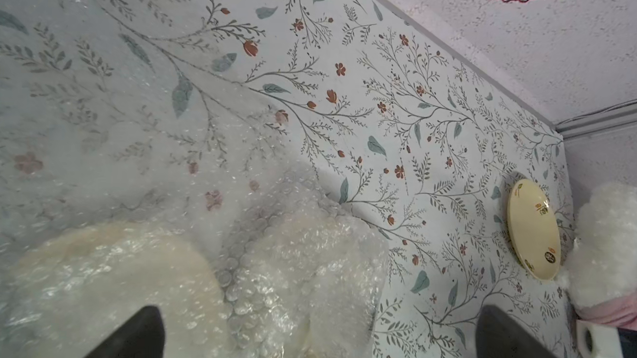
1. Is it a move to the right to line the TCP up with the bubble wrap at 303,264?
no
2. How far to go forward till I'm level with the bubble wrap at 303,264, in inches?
6.2 inches
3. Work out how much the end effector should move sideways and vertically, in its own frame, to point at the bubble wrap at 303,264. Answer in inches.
left 0.8 inches, down 5.8 inches
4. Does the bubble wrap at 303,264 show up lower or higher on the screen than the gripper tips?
higher
